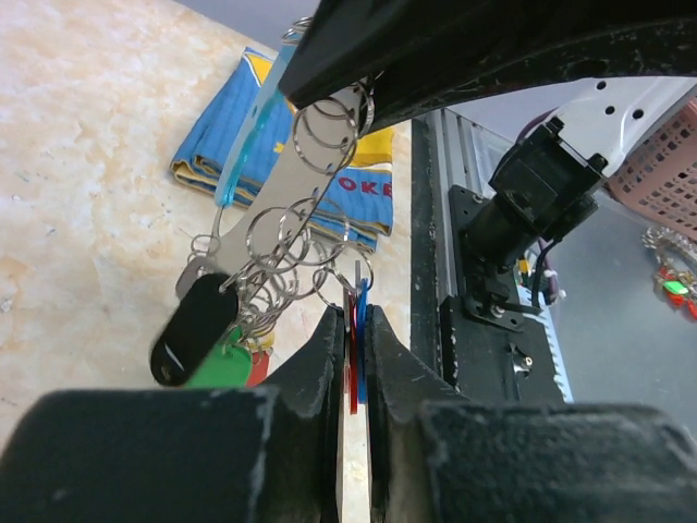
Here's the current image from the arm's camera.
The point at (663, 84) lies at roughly 30.6 cm from the camera.
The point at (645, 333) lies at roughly 51.4 cm from the camera.
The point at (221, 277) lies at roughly 15.3 cm from the camera.
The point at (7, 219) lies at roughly 26.8 cm from the camera.
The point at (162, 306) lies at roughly 27.9 cm from the camera.
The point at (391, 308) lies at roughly 36.6 cm from the camera.
